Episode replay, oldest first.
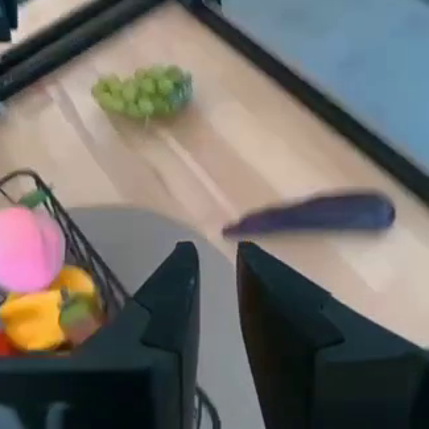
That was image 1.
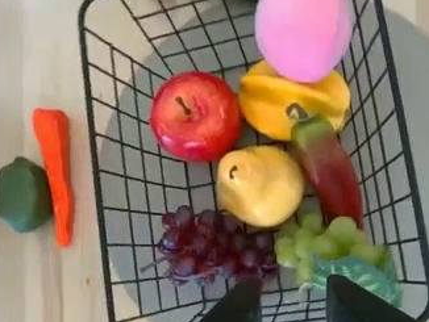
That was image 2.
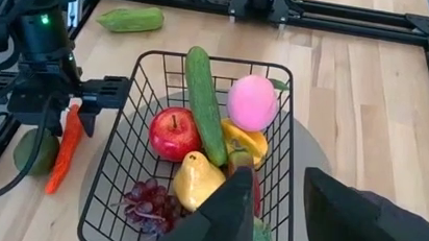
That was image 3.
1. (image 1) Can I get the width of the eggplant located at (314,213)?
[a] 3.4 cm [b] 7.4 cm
a
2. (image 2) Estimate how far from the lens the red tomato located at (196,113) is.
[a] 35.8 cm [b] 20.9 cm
a
